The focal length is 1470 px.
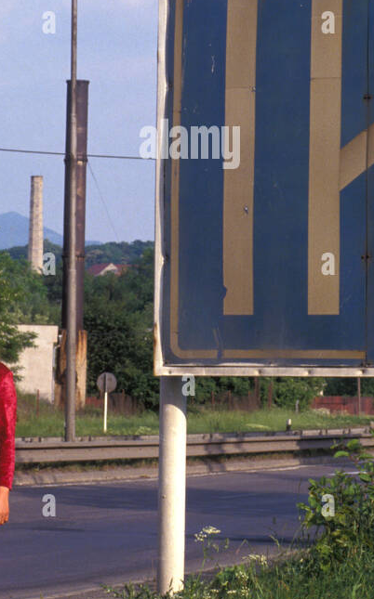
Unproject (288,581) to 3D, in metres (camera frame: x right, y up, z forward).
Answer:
(0.57, -1.59, 8.41)

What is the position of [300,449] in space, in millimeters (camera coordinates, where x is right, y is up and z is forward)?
(2840, -3741, 36980)

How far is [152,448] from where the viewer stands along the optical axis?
2959 centimetres

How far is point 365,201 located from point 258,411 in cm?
4880

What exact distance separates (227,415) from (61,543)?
34.5 metres

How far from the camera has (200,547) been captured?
15308 millimetres

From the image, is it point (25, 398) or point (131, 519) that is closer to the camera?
point (131, 519)

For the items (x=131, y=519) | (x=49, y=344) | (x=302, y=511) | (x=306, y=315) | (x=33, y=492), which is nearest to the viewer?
(x=306, y=315)

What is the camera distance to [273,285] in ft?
24.9

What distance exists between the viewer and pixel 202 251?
7710mm

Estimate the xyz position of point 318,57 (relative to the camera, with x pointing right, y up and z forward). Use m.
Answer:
(0.69, 1.26, 7.57)

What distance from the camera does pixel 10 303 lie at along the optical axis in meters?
50.1

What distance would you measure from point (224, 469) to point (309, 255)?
23.7 metres

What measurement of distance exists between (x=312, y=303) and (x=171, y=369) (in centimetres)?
81

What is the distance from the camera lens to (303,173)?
24.9 ft

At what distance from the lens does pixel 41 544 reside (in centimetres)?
1522

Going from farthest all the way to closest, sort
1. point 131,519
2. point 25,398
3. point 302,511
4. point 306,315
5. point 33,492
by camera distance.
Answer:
point 25,398 → point 33,492 → point 131,519 → point 302,511 → point 306,315

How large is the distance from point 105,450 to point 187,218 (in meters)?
20.1

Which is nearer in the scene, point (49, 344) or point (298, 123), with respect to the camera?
point (298, 123)

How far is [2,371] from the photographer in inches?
270

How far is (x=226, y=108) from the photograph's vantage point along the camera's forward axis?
7.68 meters

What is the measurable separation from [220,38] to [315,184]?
0.93 m

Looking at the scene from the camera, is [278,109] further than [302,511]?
No
